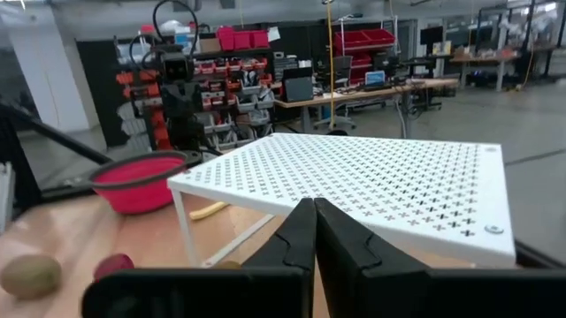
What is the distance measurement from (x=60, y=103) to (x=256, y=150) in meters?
5.574

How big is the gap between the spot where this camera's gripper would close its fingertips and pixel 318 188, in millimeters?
158

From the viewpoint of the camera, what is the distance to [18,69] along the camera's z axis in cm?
432.3

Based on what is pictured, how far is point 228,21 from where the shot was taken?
14.692 feet

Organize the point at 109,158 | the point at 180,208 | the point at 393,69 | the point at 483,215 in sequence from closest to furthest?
the point at 483,215 → the point at 180,208 → the point at 109,158 → the point at 393,69

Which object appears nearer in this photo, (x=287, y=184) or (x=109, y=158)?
(x=287, y=184)

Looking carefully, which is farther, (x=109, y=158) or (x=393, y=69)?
(x=393, y=69)

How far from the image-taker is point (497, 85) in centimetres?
524.5

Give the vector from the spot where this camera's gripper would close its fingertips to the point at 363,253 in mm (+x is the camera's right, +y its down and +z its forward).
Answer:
(7, 2, -46)

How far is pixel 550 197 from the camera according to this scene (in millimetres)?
1996

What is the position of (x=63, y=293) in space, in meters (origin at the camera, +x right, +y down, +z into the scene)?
(-0.285, 0.173, 0.364)

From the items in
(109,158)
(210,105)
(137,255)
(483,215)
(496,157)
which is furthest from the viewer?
(210,105)

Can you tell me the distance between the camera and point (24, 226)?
555 millimetres

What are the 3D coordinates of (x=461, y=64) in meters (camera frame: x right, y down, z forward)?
(3.314, -1.779, 5.290)

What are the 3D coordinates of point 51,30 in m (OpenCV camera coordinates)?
(-3.563, -1.983, 4.320)

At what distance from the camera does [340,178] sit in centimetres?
28.2

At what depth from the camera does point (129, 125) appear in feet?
8.437

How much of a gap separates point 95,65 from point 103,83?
0.748ft

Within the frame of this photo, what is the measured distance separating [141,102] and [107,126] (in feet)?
12.339

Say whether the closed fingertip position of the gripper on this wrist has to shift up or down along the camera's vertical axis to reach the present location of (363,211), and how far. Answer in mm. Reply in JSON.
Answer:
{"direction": "down", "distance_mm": 21}

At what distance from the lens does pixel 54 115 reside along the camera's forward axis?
4590mm

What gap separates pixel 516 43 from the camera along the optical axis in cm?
487.0

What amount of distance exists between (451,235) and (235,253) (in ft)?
0.993

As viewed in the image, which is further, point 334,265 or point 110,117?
point 110,117

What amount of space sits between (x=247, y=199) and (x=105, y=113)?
4062 millimetres

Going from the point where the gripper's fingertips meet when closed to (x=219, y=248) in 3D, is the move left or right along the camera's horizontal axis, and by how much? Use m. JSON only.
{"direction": "left", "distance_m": 0.107}

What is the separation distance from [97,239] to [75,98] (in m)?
5.295
